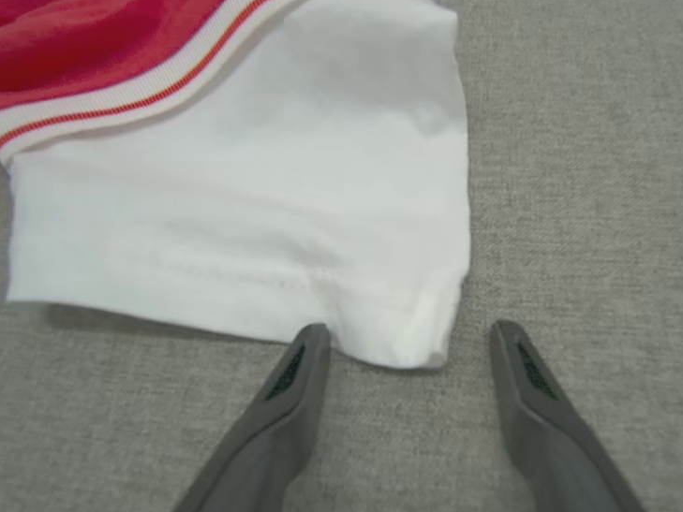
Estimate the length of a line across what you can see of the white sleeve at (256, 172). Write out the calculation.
True span ≈ 12.4 cm
Endpoints: (10, 171), (466, 174)
Span in pixels = √((466 - 10)² + (174 - 171)²) = 456 px
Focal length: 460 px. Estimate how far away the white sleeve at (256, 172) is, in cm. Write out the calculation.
Distance = focal length · true span / span in pixels = 460 · 12.4 / 456 = 12.5 cm
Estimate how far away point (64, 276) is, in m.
0.108
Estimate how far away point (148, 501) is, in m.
0.089
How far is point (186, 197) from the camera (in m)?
0.121
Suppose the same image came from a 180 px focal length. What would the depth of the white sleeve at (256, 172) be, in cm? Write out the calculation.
Distance = focal length · true span / span in pixels = 180 · 12.4 / 456 = 4.9 cm
